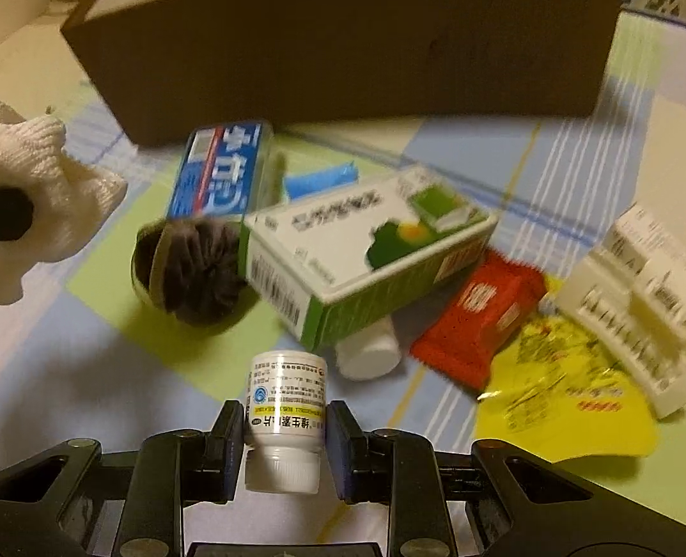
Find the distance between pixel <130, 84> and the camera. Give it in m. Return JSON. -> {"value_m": 0.272}
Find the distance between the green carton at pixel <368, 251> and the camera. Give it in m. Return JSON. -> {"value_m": 0.191}
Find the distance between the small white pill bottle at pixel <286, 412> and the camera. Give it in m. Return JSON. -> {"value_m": 0.127}
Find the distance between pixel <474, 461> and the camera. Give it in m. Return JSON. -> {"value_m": 0.088}
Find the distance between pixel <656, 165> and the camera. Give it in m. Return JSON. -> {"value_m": 0.266}
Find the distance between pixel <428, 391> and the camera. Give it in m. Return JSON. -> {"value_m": 0.216}
